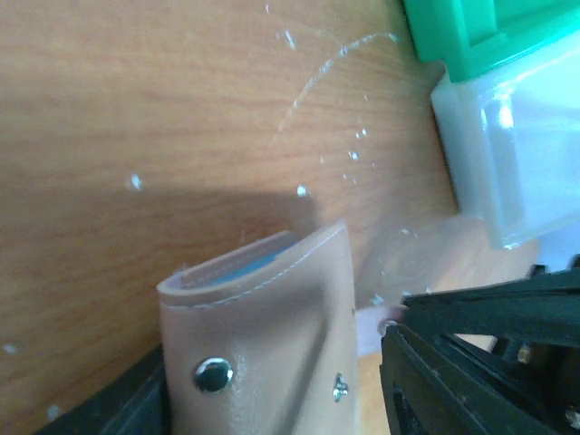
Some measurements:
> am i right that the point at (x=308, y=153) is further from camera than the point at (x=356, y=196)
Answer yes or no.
no
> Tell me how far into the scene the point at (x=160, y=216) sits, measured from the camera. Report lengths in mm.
around 92 mm
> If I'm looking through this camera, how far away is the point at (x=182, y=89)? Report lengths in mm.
around 97 mm
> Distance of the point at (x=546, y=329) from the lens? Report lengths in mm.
around 119 mm
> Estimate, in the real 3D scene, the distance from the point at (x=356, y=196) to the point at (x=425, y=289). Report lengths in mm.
around 96 mm
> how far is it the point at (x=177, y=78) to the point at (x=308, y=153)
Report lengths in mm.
around 58 mm
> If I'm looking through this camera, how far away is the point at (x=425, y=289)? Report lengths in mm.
around 220 mm
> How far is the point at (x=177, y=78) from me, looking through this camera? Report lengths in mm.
around 96 mm
